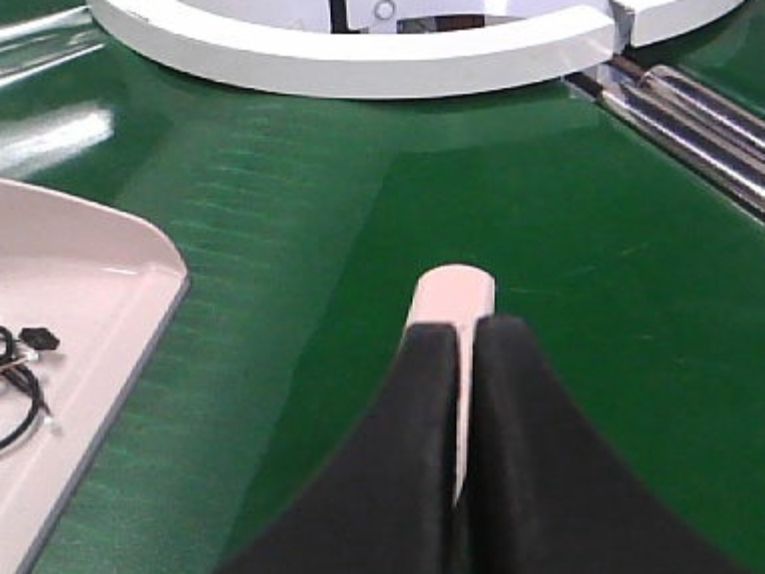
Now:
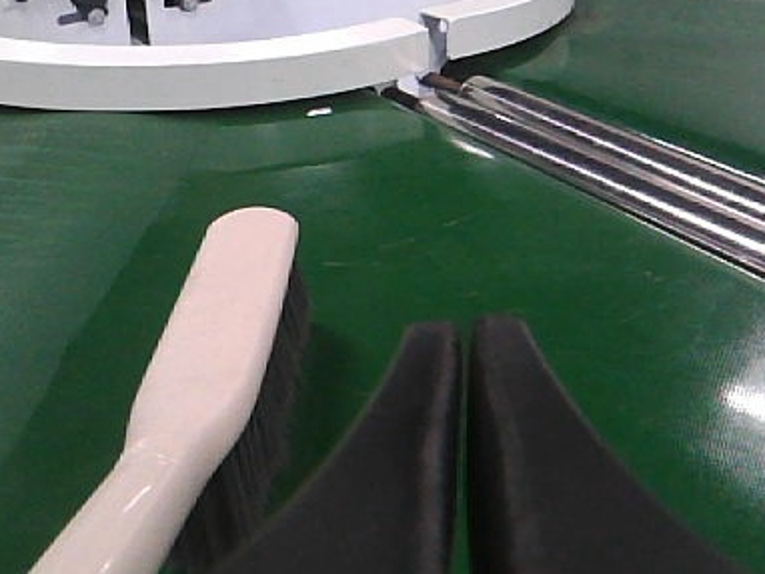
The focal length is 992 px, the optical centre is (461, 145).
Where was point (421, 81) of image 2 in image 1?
[604, 63]
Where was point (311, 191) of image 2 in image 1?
[500, 201]
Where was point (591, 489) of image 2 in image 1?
on the gripper
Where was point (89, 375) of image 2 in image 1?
[318, 390]
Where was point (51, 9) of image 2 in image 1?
out of view
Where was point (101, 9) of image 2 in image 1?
out of view
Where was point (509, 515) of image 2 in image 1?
on the gripper
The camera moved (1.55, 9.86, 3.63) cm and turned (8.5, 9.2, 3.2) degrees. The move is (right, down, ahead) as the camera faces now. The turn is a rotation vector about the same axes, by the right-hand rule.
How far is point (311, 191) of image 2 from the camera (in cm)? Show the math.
Same point in image 1: (500, 201)
Lens distortion: small
With the camera's turn undone = (500, 201) rotated by (-8.5, -9.2, -3.2) degrees = (346, 354)
Parallax in y = 354 - 191 = 163 px
Pixels from centre = 354 - 145 = 209 px
Depth = (focal length * move down - pixels from centre * move ahead) / parallax = (992 * 9.86 - 209 * 3.63) / 163 = (9781.12 - 758.67) / 163 = 9022.45 / 163 = 55.4 cm
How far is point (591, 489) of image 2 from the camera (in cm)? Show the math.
Same point in image 1: it moves with the camera, so can't triangulate
Estimated depth ≈ 8.0 cm
